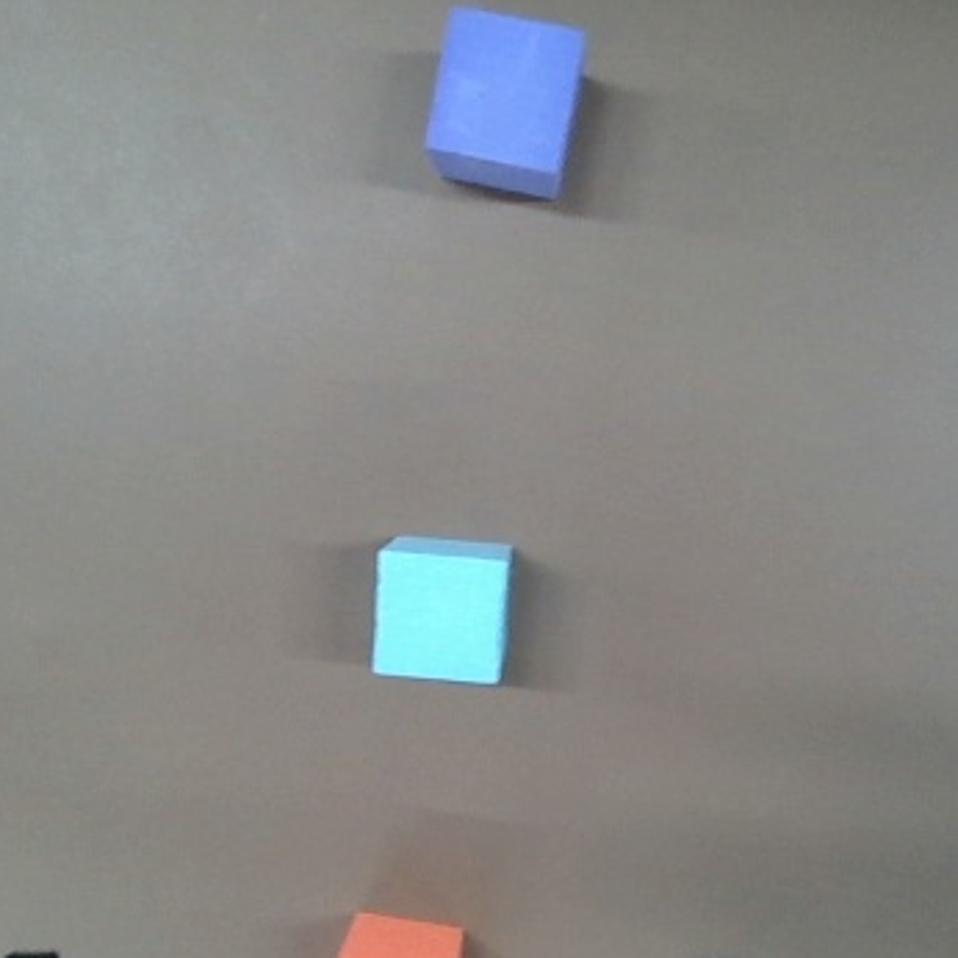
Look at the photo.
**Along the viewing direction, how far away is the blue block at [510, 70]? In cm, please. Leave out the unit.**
46.3

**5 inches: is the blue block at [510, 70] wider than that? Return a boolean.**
False

